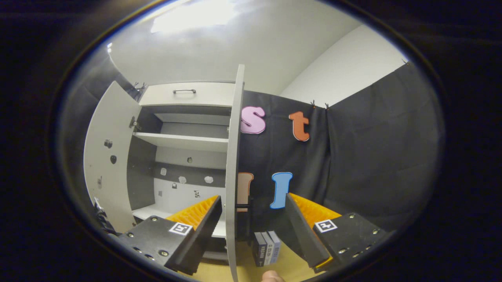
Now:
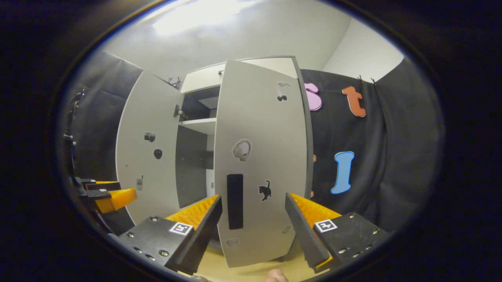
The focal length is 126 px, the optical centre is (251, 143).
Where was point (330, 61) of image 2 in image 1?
[291, 85]
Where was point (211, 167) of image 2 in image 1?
[158, 176]
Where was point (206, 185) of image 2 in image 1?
[154, 193]
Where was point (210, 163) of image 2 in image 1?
[157, 173]
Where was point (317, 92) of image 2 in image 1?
[263, 116]
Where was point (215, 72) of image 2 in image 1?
[171, 90]
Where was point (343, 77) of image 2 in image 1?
[295, 102]
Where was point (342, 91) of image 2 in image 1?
[289, 116]
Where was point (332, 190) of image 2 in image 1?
[271, 205]
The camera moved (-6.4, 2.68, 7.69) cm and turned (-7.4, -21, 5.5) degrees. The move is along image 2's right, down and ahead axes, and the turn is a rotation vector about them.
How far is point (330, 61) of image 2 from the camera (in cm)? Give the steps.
Same point in image 1: (291, 85)
Lens distortion: too large to triangulate
Depth: about 110.8 cm
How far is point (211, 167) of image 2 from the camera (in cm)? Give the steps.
Same point in image 1: (158, 176)
Lens distortion: too large to triangulate
Depth: about 67.9 cm
